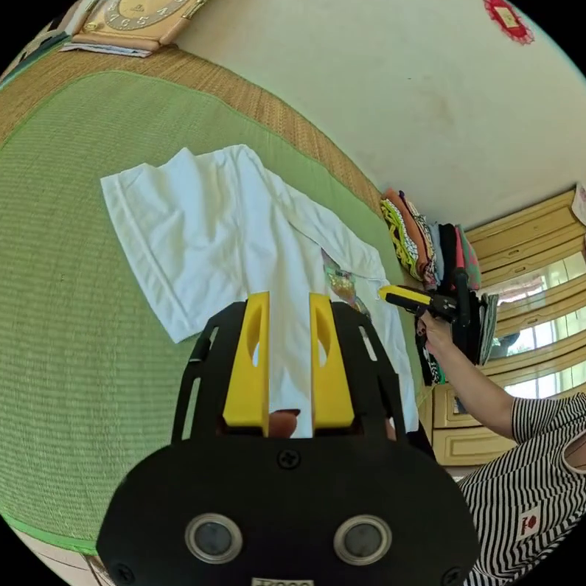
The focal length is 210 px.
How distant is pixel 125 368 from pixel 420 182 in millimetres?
1558

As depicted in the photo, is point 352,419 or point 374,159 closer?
point 352,419

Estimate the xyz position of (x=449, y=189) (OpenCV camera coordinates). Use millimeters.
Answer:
(1082, -725, 1094)

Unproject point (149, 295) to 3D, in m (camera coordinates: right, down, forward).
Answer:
(-0.175, 0.002, 0.216)

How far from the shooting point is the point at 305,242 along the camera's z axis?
0.46 metres

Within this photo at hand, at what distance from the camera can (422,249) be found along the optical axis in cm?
91.9

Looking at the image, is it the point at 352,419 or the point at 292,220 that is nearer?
the point at 352,419

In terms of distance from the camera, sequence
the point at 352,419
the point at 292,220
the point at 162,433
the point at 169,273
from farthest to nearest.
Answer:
the point at 292,220 > the point at 169,273 > the point at 162,433 > the point at 352,419

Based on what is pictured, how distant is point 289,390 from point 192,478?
29.6 cm

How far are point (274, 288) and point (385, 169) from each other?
1.10 metres

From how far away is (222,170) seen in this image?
343mm

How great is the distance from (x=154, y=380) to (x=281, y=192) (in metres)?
0.44

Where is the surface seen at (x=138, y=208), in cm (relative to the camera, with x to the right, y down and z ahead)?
(-21.0, -11.8, 22.4)

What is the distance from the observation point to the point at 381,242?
0.84 metres

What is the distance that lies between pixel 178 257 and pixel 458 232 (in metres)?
1.66

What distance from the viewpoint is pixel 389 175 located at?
3.400 ft

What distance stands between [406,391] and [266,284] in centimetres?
59.3

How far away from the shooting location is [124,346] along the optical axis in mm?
183

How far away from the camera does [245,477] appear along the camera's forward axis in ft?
0.13

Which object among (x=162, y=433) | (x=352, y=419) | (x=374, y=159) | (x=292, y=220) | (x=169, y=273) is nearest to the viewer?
(x=352, y=419)

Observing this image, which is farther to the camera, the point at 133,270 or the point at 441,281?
the point at 441,281

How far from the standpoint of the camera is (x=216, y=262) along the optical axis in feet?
0.95

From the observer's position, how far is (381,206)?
1061 millimetres
